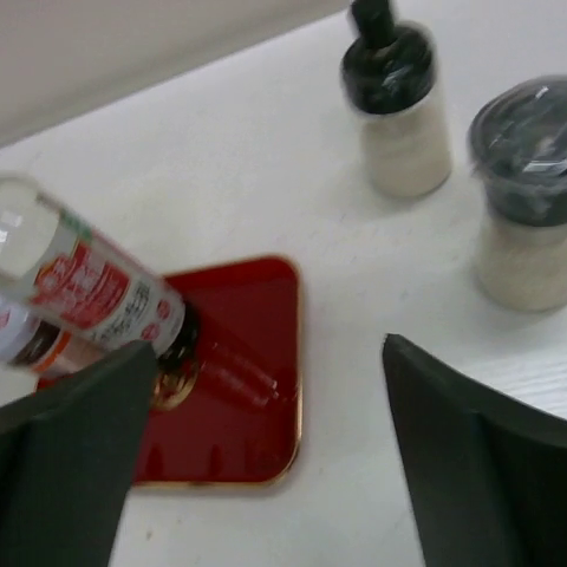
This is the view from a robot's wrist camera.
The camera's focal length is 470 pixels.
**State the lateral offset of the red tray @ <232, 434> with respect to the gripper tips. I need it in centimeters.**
3.1 centimeters left

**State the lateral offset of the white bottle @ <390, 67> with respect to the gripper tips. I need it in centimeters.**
7.0 centimeters right

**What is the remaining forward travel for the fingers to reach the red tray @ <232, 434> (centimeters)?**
5.0 centimeters

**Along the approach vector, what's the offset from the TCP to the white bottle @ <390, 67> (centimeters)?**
19.3 centimeters

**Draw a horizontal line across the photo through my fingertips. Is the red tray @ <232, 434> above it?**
no

